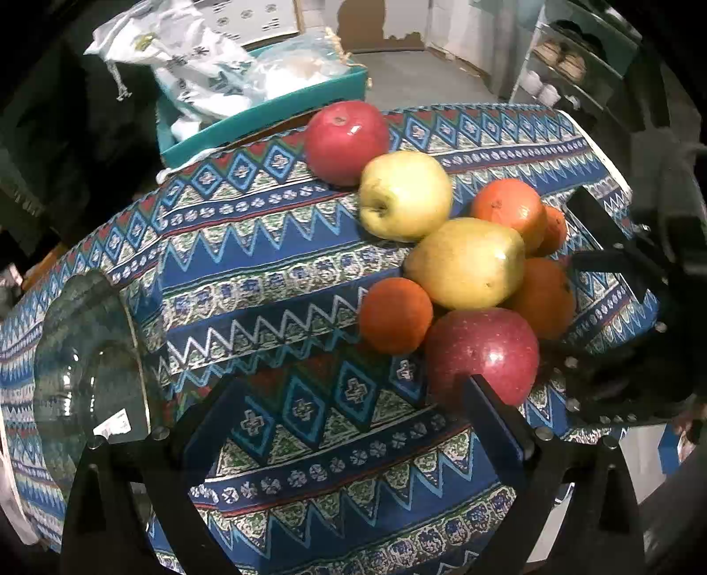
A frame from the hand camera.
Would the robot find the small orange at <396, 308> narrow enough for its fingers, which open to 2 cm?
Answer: no
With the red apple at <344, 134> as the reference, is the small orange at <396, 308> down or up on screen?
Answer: down
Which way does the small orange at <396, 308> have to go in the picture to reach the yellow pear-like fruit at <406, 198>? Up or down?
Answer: up
